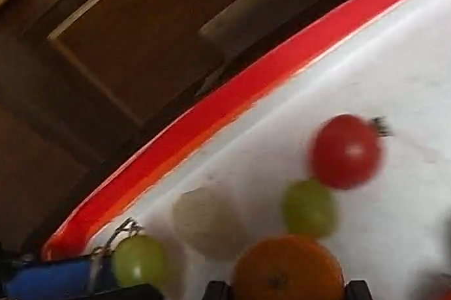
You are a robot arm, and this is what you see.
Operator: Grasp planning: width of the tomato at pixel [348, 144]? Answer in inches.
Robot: roughly 1.2in
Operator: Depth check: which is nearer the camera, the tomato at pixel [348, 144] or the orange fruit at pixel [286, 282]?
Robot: That would be the orange fruit.
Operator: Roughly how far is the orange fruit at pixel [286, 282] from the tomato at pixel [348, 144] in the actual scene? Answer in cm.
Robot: My estimate is 6.7cm.
